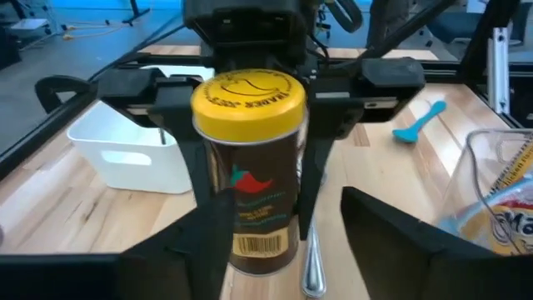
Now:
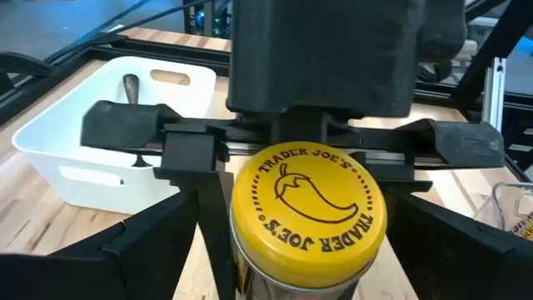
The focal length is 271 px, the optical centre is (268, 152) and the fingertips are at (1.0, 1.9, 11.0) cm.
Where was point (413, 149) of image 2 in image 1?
[356, 88]
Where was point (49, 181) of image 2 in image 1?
[95, 167]
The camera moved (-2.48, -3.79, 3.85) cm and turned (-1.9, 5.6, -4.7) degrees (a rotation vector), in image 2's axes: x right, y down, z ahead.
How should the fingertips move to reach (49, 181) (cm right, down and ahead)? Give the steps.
In image 1: (95, 167)
Lens distortion: small
With the camera's turn undone = (95, 167) rotated by (1.9, -5.6, 4.7) degrees = (55, 142)
Shift in y = 142 - 181 = -39 px
Pixels from centre = 142 - 152 = -10 px
Depth = (focal length * move down - pixels from centre * move ahead) / shift = (271 * (-3.79) - (-10) * 3.85) / (-39) = (-1027.09 - (-38.5)) / (-39) = -988.59 / (-39) = 25.3 cm
Right of the camera: about -20.7 cm
Down from the camera: about 2.7 cm
Offset = (right, down, depth) - fingertips = (-20.7, 2.7, 25.3) - (1.0, 1.9, 11.0) = (-21.7, 0.8, 14.3) cm
Between the fingers? no
